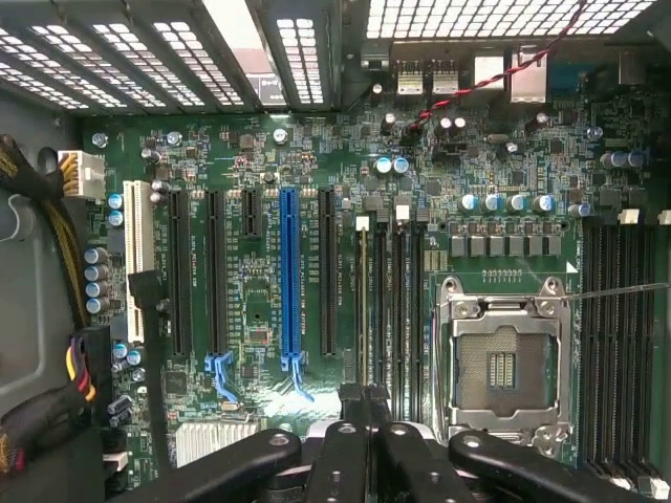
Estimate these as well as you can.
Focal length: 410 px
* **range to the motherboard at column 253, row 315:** 23.4 cm
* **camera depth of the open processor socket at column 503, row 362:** 23.0 cm
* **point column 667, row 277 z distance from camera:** 22.9 cm
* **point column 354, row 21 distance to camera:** 17.2 cm
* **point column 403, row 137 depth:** 22.6 cm
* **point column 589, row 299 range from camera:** 22.4 cm
